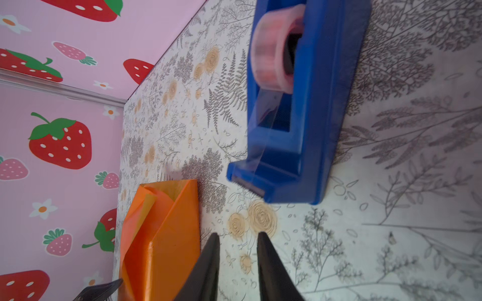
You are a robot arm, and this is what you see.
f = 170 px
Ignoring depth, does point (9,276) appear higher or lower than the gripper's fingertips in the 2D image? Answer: lower
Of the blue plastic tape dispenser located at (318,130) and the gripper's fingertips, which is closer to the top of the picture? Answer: the blue plastic tape dispenser located at (318,130)
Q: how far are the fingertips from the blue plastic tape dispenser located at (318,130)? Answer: about 0.08 meters
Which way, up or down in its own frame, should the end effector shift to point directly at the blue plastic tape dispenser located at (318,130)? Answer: up
